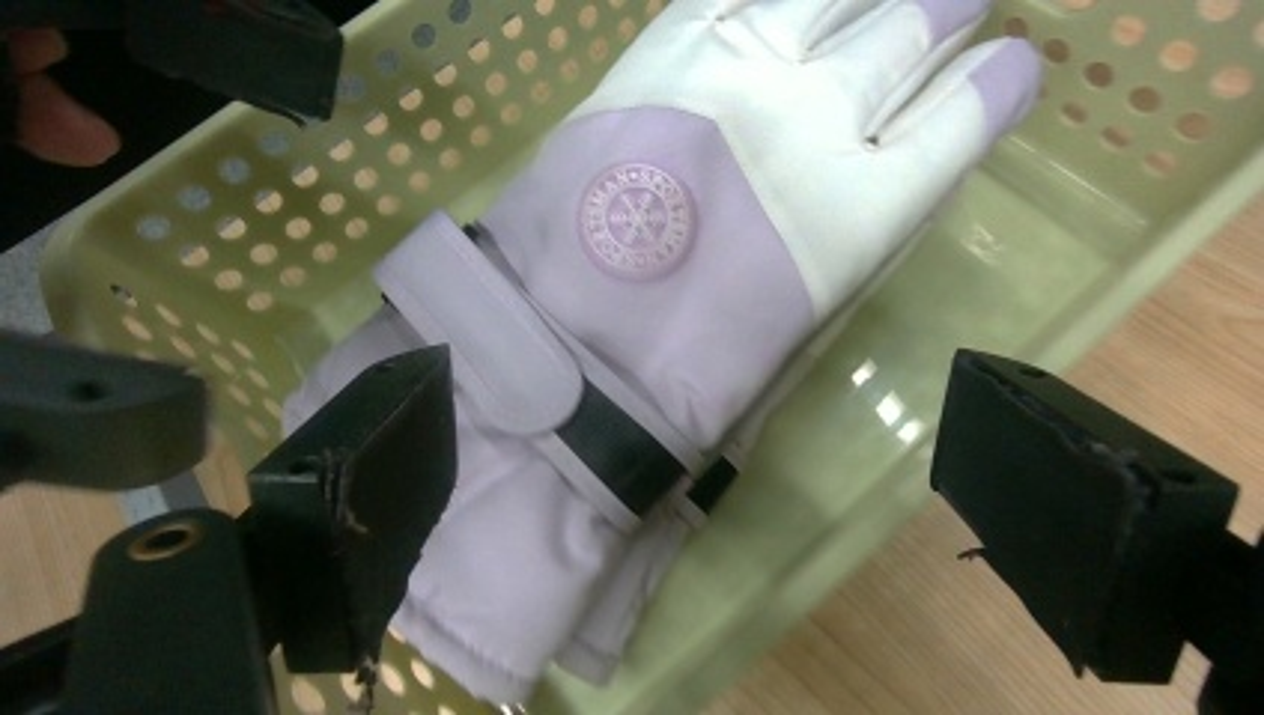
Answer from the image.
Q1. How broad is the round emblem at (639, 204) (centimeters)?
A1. 2.8 cm

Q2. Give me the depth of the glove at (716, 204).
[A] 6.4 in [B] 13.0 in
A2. A

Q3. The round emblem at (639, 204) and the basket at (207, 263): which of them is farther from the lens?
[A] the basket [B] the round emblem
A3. A

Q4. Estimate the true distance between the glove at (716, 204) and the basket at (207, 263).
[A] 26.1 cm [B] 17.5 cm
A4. B

